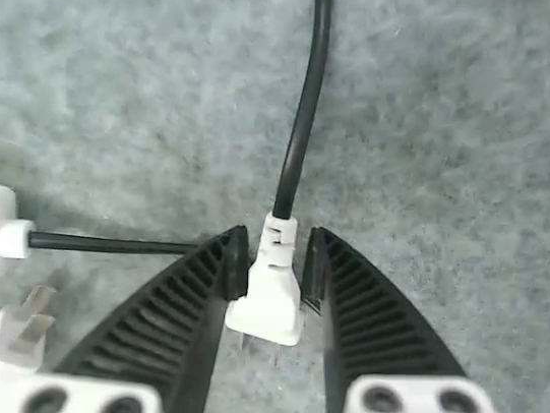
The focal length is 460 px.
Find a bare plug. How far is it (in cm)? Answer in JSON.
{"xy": [11, 342], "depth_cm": 13.8}
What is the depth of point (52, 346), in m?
0.155
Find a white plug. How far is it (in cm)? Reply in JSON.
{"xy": [267, 304], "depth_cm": 13.2}
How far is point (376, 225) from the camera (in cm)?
14.5
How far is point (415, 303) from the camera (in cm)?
15.0
